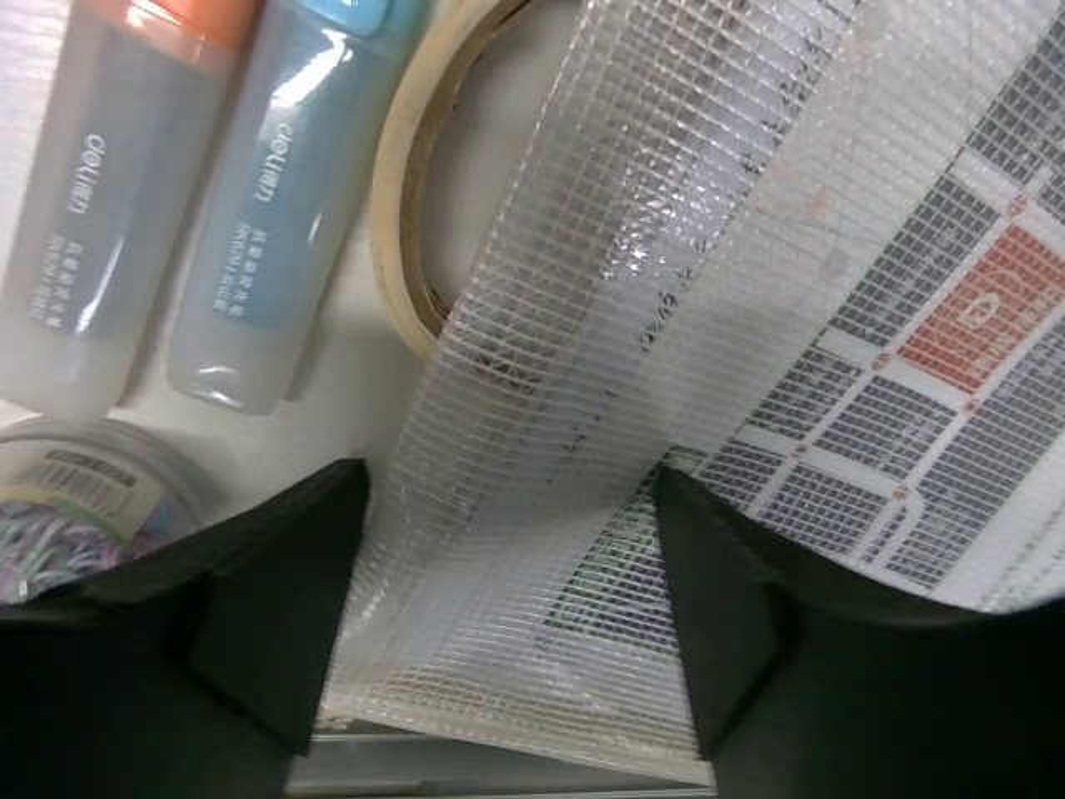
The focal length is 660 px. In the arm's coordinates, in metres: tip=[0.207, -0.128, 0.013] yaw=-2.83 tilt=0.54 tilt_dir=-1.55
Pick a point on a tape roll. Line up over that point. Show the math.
Tape roll: pixel (456, 40)
Where the gripper would land: (505, 478)
Offset right in the image ≈ -0.008 m
Offset up in the image ≈ 0.088 m
Image right, in the arm's axes = (cos(yaw), sin(yaw)) = (cos(-2.83), sin(-2.83)) = (-0.952, -0.307)
Image up, in the arm's axes = (-sin(yaw), cos(yaw)) = (0.307, -0.952)
Move = offset right × image right + offset up × image up = -0.008 × (-0.952, -0.307) + 0.088 × (0.307, -0.952) = (0.035, -0.081) m
Target = tip + move = (0.207, -0.128) + (0.035, -0.081) = (0.242, -0.209) m
Length of the move = √(0.035² + (-0.081)²) = 0.088 m
Already lined up (within 0.02 m)? 0.088 ≥ 0.02, so no
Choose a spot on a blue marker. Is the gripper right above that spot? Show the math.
Blue marker: pixel (330, 57)
Where the gripper would land: (505, 478)
Offset right in the image ≈ -0.030 m
Offset up in the image ≈ 0.084 m
Image right, in the arm's axes = (cos(yaw), sin(yaw)) = (cos(-2.83), sin(-2.83)) = (-0.952, -0.307)
Image up, in the arm's axes = (-sin(yaw), cos(yaw)) = (0.307, -0.952)
Move = offset right × image right + offset up × image up = -0.030 × (-0.952, -0.307) + 0.084 × (0.307, -0.952) = (0.054, -0.071) m
Target = tip + move = (0.207, -0.128) + (0.054, -0.071) = (0.261, -0.199) m
Length of the move = √(0.054² + (-0.071)²) = 0.089 m
Lined up (within 0.02 m)? 0.089 ≥ 0.02, so no
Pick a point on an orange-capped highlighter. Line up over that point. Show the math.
Orange-capped highlighter: pixel (145, 65)
Where the gripper would land: (505, 478)
Offset right in the image ≈ -0.059 m
Offset up in the image ≈ 0.083 m
Image right, in the arm's axes = (cos(yaw), sin(yaw)) = (cos(-2.83), sin(-2.83)) = (-0.952, -0.307)
Image up, in the arm's axes = (-sin(yaw), cos(yaw)) = (0.307, -0.952)
Move = offset right × image right + offset up × image up = -0.059 × (-0.952, -0.307) + 0.083 × (0.307, -0.952) = (0.082, -0.061) m
Target = tip + move = (0.207, -0.128) + (0.082, -0.061) = (0.289, -0.189) m
Length of the move = √(0.082² + (-0.061)²) = 0.102 m
Already lined up (within 0.02 m)? 0.102 ≥ 0.02, so no
